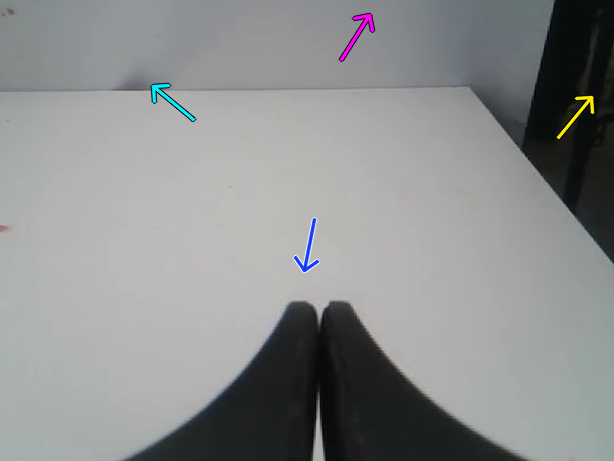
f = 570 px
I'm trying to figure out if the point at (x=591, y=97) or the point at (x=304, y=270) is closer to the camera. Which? point at (x=304, y=270)
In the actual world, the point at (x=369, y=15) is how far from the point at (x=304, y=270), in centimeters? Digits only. 39.1
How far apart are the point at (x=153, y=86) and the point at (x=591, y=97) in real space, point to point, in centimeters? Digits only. 58.9
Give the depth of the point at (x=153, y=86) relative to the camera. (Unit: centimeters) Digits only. 71.0
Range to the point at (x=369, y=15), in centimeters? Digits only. 67.6
